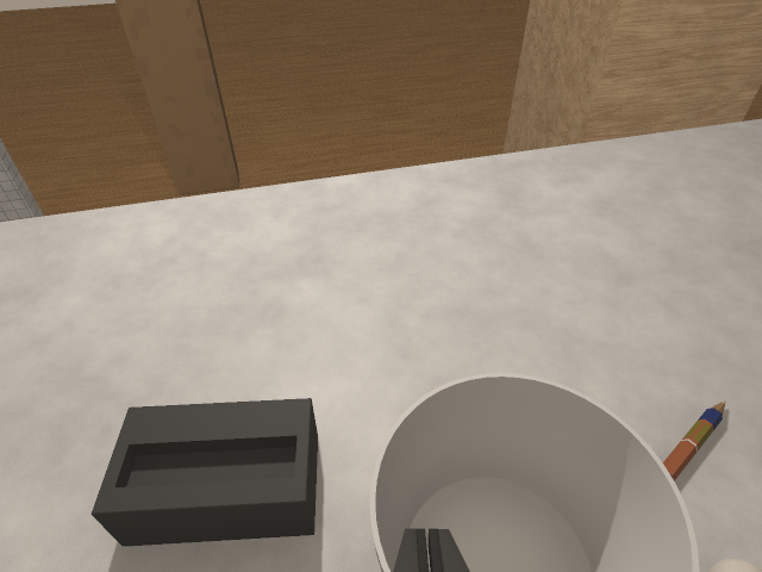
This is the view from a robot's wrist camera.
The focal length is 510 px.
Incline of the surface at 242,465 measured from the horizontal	0 deg
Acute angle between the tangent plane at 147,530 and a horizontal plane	90 deg
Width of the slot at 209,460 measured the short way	1 in
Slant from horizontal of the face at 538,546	0 deg
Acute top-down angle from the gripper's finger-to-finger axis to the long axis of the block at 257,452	4 deg
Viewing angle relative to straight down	46 deg
